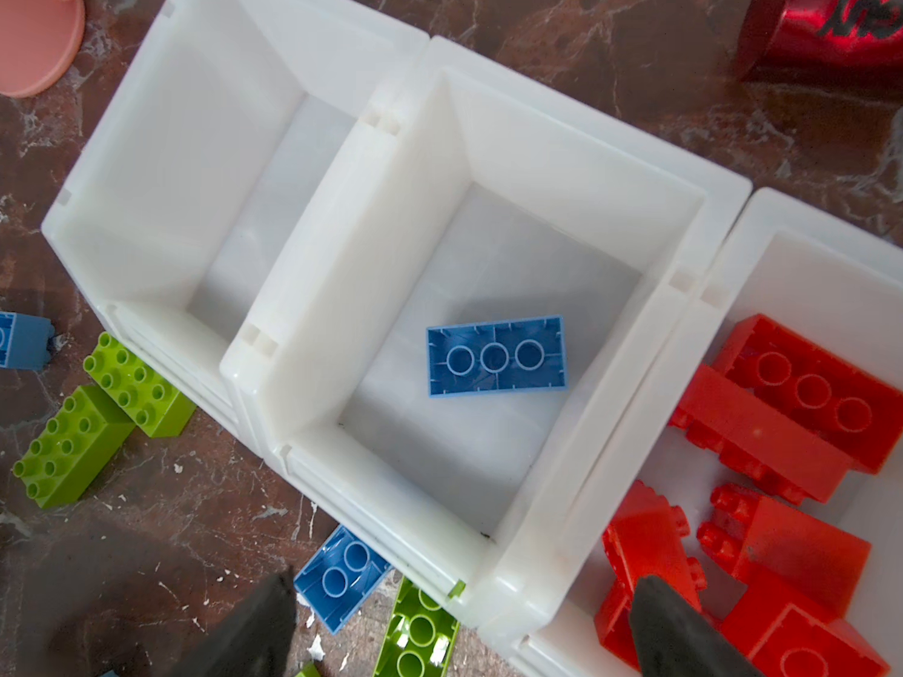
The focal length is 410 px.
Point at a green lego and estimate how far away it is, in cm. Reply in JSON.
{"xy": [421, 627], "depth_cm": 19.1}
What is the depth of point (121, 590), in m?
0.245
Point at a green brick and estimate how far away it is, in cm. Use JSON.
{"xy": [79, 443], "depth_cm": 23.6}
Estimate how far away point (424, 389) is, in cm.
21.6
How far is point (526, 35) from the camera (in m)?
0.228
